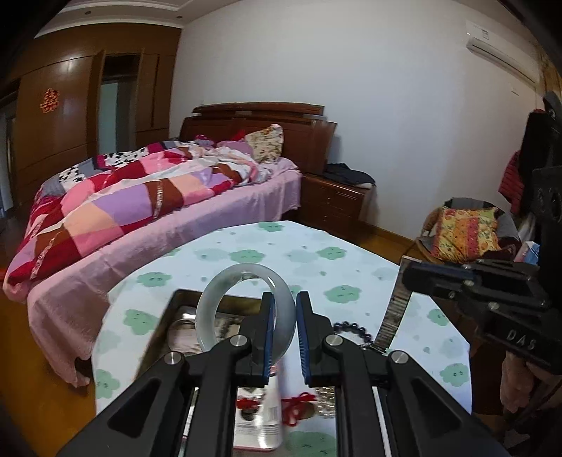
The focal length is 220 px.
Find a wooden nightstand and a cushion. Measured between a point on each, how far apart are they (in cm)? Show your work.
Wooden nightstand: pixel (330, 205), depth ≈ 164.2 cm
Cushion: pixel (266, 141), depth ≈ 169.9 cm
Gap across the image ≈ 76.5 cm
Depth gap = 169.9 - 164.2 = 5.7 cm
Total distance = √(gap across the image² + depth gap²) = √(76.5² + 5.7²) = 76.7 cm
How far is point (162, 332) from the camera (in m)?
0.226
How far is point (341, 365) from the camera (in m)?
0.066
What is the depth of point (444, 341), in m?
0.262
